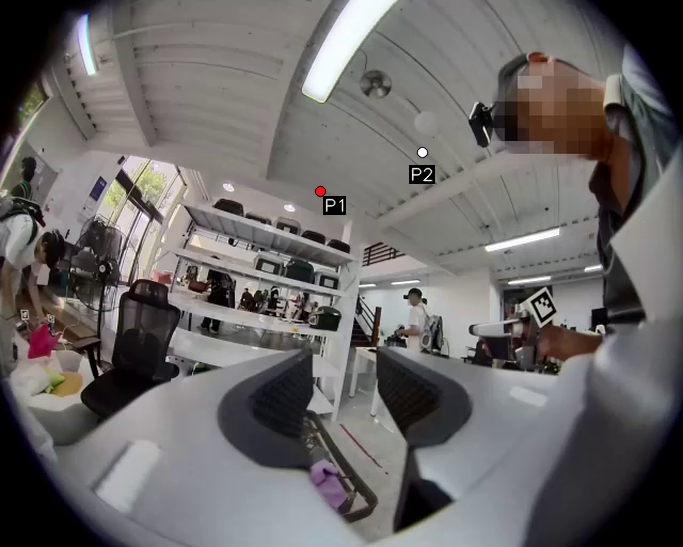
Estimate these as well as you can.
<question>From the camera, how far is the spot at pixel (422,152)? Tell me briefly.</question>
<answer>Roughly 1.36 metres.</answer>
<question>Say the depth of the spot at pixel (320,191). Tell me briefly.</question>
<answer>Maybe 2.25 metres.</answer>
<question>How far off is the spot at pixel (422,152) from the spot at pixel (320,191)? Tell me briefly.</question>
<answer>Somewhere around 1.47 metres.</answer>
